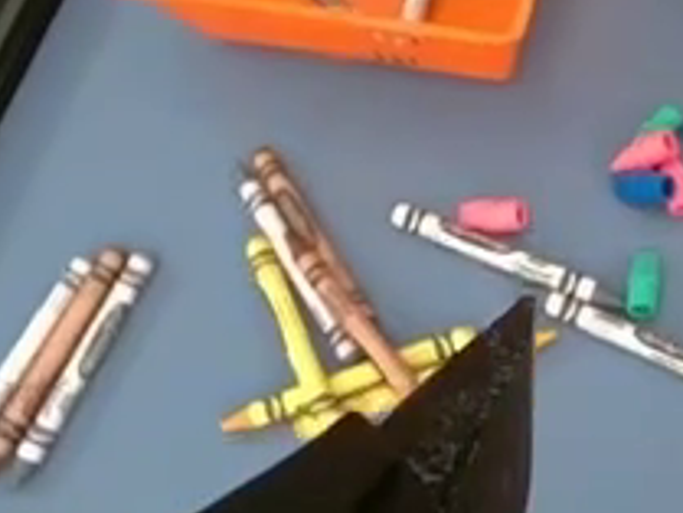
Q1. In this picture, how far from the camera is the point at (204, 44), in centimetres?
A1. 43 cm

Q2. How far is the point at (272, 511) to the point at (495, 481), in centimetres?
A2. 2 cm

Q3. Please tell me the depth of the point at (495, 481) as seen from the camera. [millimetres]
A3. 81 mm

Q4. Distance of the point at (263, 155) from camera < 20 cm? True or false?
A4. false

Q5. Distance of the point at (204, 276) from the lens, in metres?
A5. 0.40 m

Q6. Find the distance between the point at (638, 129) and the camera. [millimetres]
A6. 370 mm

